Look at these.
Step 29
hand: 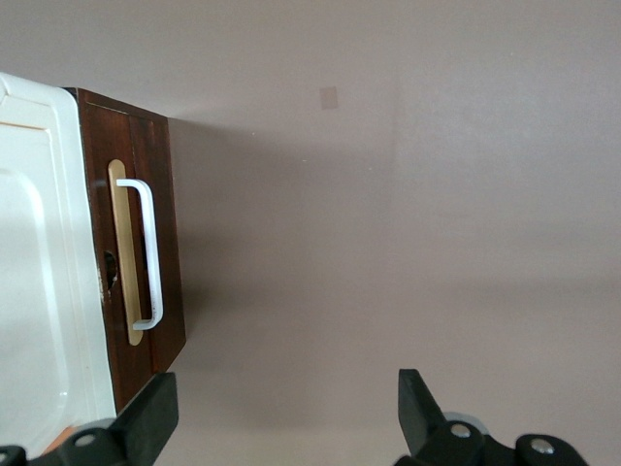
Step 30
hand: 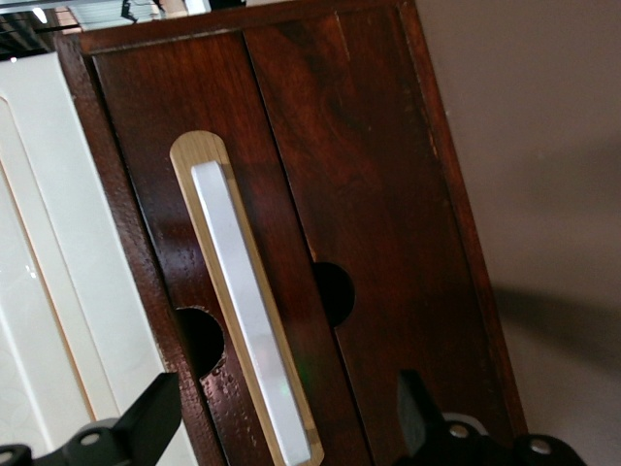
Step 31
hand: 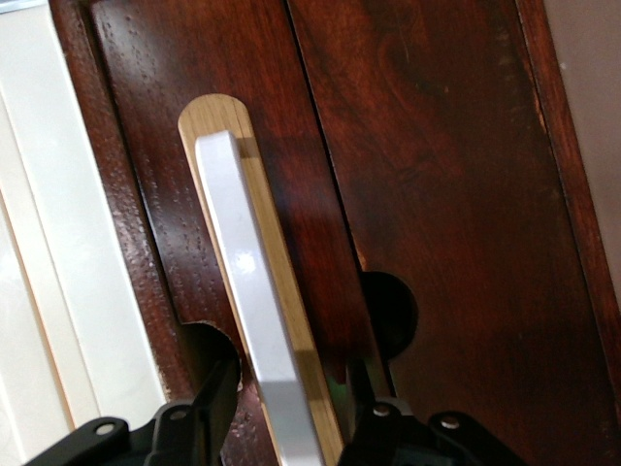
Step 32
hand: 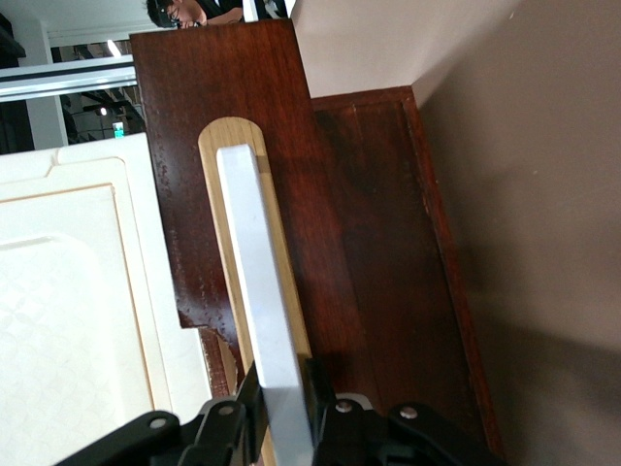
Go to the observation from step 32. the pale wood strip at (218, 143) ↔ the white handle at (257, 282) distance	7 cm.
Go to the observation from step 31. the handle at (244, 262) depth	13 cm.
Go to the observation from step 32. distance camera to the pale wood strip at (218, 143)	17 cm.
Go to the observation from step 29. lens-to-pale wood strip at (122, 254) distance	40 cm.
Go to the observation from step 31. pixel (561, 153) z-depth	17 cm.
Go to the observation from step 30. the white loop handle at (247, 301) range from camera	18 cm.
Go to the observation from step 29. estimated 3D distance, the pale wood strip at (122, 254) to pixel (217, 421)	38 cm.
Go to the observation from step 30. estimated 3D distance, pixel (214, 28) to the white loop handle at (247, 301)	15 cm.
